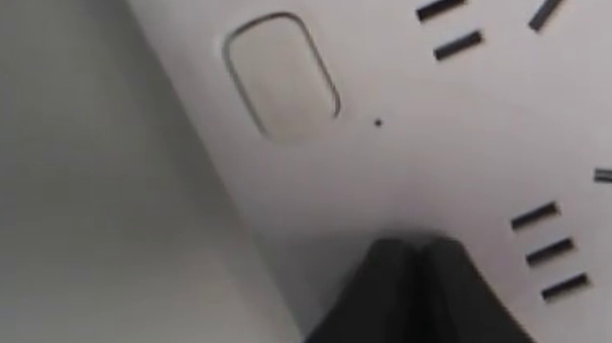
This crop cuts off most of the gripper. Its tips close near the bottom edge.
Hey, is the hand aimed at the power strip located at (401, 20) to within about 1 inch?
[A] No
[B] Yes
[A] No
